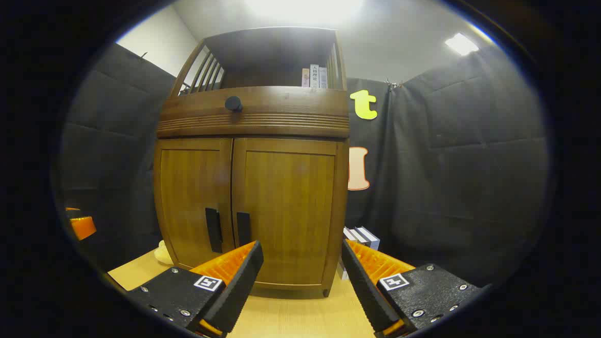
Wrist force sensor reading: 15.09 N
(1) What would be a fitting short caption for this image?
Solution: Gripper facing a wooden cabinet
(2) What's the depth to the shoe cabinet at (252, 186) (centimetres)? Reply in plain English.
Solution: Its depth is about 36.9 centimetres.
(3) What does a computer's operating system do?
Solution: It manages the computer's hardware and lets other programs run.
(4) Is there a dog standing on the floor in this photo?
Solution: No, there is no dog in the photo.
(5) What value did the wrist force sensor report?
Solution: The wrist force sensor reported 15.09 N.
(6) Calculate the distance from the shoe cabinet at (252, 186) to the surface at (371, 93). [centimetres] Reply in plain English.
Solution: Around 130.0 centimetres.
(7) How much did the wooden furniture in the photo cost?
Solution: Can't tell from the photo.
